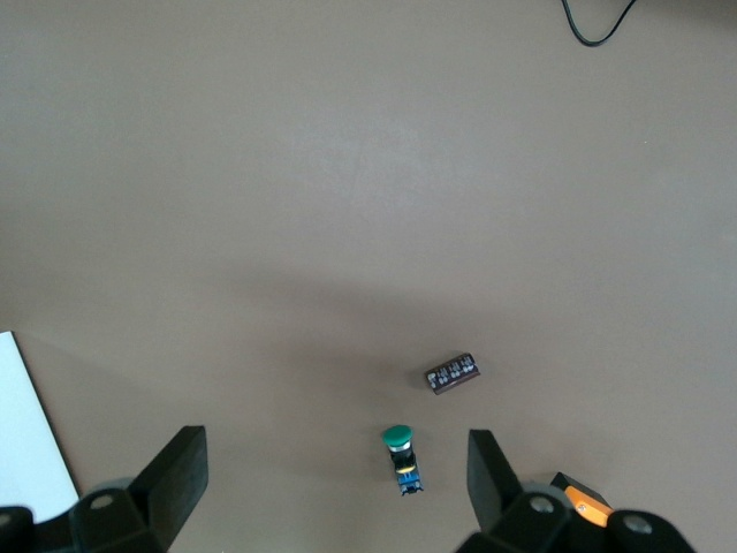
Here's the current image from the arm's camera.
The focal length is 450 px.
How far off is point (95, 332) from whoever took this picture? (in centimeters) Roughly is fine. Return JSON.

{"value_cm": 56}

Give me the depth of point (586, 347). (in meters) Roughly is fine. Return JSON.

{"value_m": 0.56}

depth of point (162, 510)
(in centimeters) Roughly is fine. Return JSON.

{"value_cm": 12}

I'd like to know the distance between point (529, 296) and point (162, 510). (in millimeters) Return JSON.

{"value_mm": 505}

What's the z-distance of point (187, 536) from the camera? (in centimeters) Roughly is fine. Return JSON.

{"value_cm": 60}

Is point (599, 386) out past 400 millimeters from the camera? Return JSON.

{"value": true}

